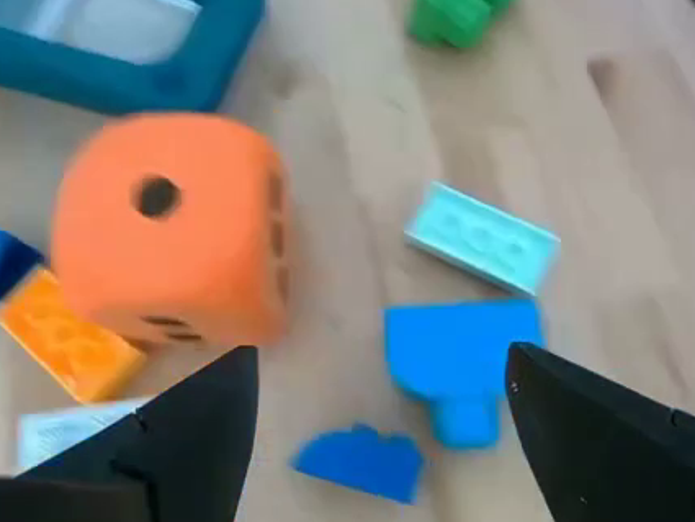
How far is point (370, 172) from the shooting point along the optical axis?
0.28 meters

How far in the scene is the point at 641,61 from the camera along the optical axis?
297 millimetres

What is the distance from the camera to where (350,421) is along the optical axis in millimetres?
239

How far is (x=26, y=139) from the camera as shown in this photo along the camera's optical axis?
299 millimetres

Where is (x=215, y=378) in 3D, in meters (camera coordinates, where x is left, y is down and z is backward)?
(0.022, 0.020, -0.087)

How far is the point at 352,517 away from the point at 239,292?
0.369 ft

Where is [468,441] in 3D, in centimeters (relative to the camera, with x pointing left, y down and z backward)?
(-4.7, 7.1, -20.9)

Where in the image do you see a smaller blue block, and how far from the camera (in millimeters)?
(360,459), 203 millimeters

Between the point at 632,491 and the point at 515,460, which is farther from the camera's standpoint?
the point at 515,460

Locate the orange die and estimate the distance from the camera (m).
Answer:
(177, 223), 0.189 m

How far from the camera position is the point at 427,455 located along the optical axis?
232 mm

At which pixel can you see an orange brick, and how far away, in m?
(71, 333), 0.238 m

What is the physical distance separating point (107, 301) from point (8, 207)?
146 mm

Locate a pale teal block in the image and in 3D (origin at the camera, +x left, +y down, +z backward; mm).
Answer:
[484,241], at (-64, -9, -252)

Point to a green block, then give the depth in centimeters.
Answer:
(463, 2), 28.3 centimeters

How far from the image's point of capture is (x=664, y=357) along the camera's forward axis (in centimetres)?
24.1

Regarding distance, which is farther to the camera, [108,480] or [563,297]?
[563,297]

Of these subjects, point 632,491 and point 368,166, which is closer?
point 632,491

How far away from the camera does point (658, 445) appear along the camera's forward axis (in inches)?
2.53

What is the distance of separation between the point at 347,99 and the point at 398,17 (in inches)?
2.52

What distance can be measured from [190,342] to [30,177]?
0.15 meters

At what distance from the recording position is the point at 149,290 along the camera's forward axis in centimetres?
18.3
